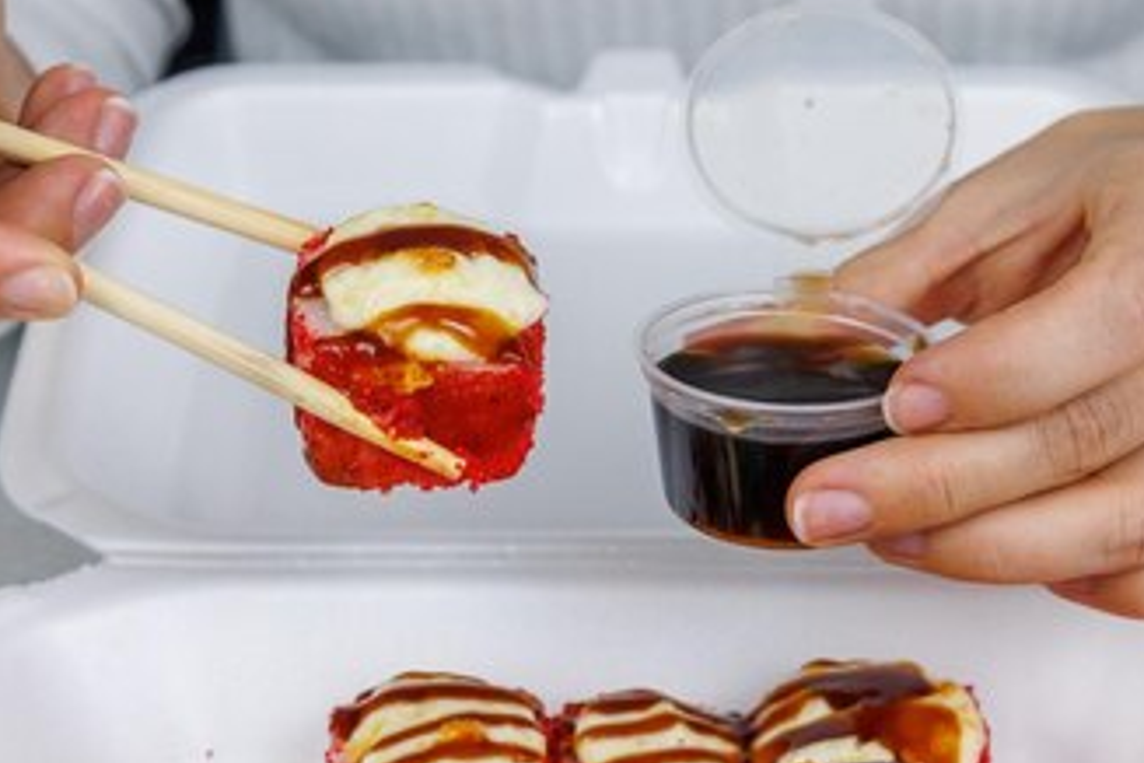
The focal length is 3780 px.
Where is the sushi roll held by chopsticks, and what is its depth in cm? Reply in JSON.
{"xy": [421, 344], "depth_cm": 53.0}
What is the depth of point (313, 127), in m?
0.698
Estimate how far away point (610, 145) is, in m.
0.689
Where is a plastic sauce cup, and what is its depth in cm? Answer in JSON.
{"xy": [764, 397], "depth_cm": 54.9}
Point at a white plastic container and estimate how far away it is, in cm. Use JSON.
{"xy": [530, 617], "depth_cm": 60.6}
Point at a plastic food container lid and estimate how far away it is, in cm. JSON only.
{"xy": [823, 120], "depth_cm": 64.6}
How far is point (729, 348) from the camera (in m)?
0.568
